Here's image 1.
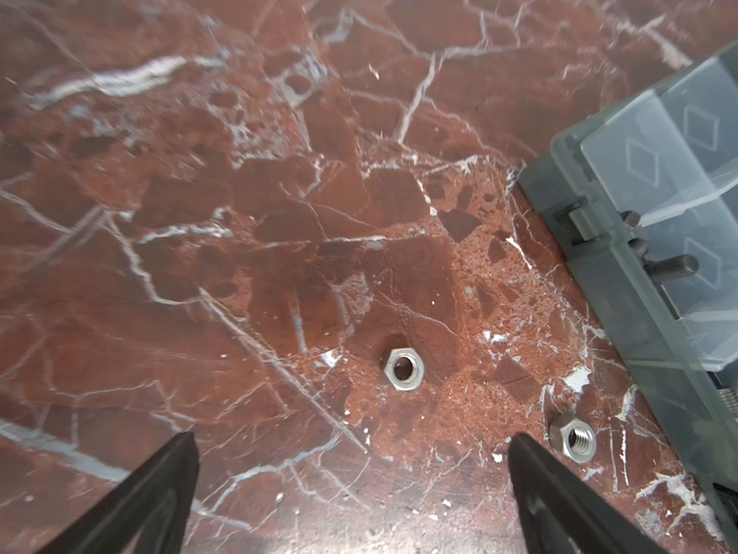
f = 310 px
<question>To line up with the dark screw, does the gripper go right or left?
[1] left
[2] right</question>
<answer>2</answer>
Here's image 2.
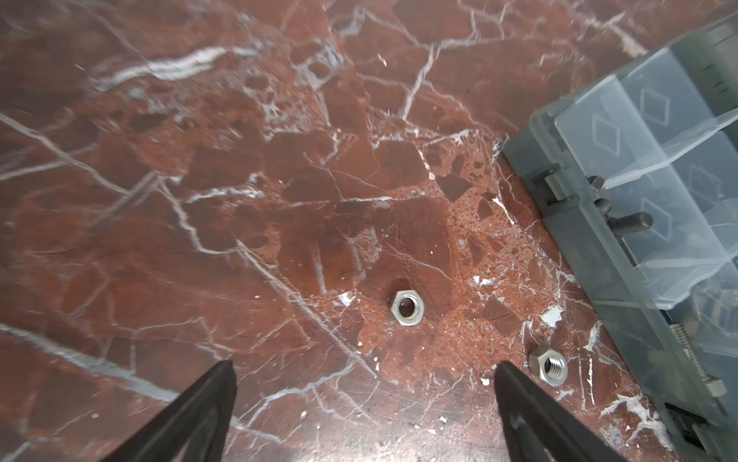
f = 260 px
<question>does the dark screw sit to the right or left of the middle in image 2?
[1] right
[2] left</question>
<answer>1</answer>
